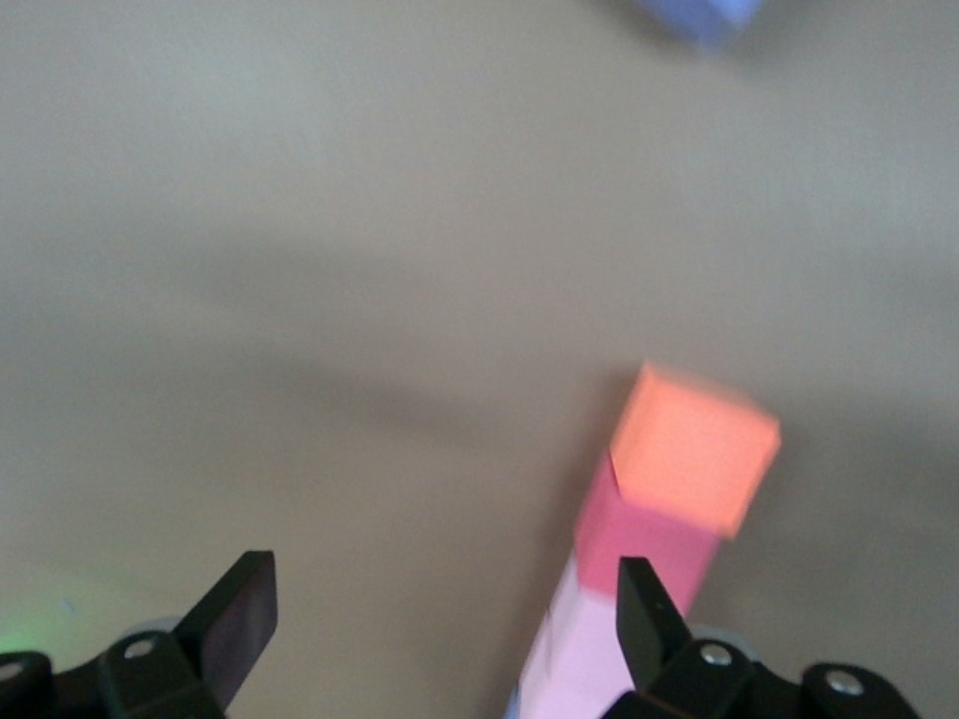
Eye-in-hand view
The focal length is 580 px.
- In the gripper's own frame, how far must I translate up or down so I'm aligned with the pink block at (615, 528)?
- 3.7 centimetres down
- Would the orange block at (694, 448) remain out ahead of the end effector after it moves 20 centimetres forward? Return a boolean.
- false
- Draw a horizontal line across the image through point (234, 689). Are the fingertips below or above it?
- above
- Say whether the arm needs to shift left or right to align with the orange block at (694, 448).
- right
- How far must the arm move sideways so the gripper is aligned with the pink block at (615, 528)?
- 8.0 centimetres right
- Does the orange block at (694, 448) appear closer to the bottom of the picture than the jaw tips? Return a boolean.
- false
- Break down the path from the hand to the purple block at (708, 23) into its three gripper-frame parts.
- 12.6 centimetres right, 22.7 centimetres up and 15.5 centimetres forward
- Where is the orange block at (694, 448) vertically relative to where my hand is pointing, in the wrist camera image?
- 0.8 centimetres up
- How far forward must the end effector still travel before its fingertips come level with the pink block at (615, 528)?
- ~14.3 centimetres
